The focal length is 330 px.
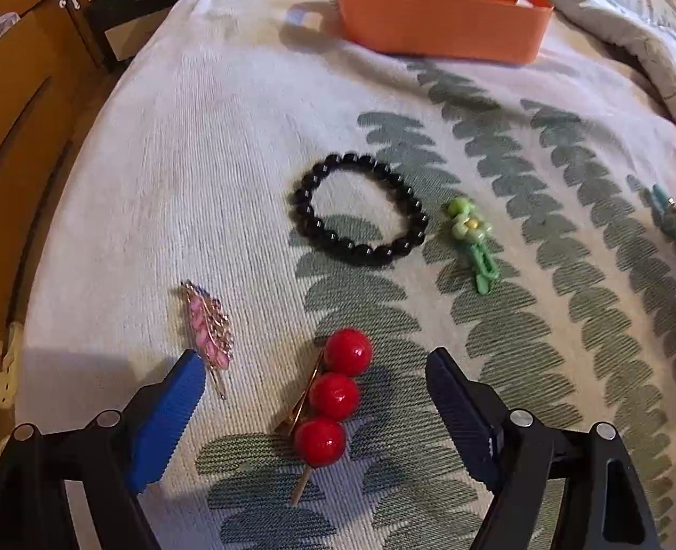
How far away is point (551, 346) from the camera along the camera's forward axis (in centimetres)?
13.1

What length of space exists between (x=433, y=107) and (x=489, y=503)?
0.235 m

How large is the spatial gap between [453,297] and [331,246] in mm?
62

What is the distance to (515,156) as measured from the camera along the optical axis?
0.187 meters

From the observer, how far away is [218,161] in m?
0.171

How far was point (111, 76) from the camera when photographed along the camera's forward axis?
98.3 centimetres

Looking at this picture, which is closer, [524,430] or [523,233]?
[524,430]

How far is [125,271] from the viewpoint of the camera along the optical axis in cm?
14.2

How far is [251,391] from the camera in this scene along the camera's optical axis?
123 millimetres

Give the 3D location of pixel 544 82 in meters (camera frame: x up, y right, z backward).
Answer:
(0.169, 0.191, -0.216)

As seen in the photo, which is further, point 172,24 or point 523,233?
point 172,24

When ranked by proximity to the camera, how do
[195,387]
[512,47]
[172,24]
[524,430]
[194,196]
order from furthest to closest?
[172,24], [512,47], [194,196], [195,387], [524,430]

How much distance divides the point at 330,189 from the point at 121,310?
0.123 meters

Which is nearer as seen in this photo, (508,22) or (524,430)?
(524,430)

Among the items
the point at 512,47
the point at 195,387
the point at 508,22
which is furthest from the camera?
the point at 512,47

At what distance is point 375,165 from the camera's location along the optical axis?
17.3 cm

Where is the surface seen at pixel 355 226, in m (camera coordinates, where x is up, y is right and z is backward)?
(0.023, 0.009, -0.159)

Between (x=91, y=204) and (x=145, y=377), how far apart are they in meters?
0.133

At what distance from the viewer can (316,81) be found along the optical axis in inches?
8.23

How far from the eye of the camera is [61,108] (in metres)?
0.626

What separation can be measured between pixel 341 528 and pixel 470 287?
0.392 feet

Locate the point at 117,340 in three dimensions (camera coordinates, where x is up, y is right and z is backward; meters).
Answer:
(-0.032, -0.102, -0.126)

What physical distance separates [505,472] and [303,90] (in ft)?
0.765
